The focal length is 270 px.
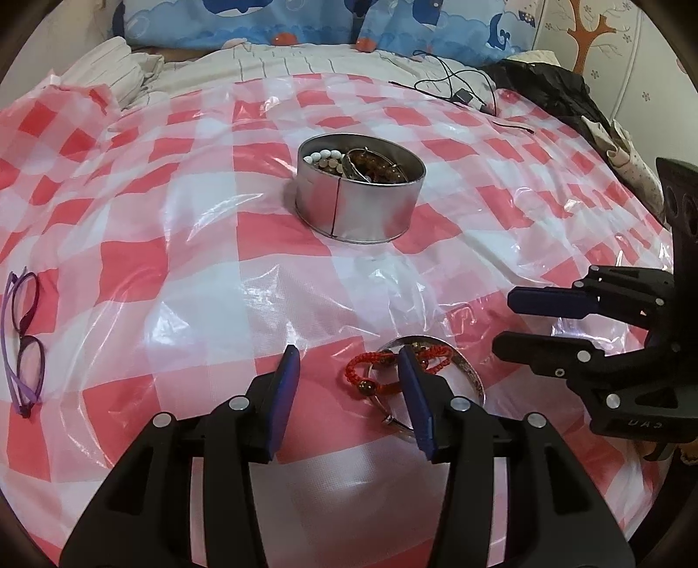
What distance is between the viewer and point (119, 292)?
0.12 metres

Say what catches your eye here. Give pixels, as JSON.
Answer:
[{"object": "red cord bracelet", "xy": [384, 372]}, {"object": "silver bangle", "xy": [473, 380]}]

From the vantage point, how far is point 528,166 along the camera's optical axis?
29.3 centimetres

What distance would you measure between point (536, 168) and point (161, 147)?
516 mm

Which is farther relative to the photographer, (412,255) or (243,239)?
(412,255)

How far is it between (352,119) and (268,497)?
0.40 m

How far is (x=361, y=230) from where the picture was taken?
0.19 metres

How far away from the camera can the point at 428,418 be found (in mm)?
73

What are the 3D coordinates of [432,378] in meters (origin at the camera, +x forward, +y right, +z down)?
(0.091, 0.032, 0.034)

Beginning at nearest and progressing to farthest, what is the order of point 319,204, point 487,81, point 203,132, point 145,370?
point 145,370, point 319,204, point 203,132, point 487,81

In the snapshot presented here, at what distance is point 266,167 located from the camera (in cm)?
21.7

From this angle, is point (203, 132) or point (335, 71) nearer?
point (203, 132)

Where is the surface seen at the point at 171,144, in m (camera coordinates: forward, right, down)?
(0.253, -0.223, -0.178)

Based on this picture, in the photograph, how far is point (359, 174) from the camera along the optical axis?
8.52 inches

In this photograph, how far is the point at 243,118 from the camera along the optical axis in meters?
0.34

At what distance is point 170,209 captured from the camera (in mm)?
164

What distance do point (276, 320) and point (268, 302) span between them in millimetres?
11

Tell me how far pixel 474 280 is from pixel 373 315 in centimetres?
8.2
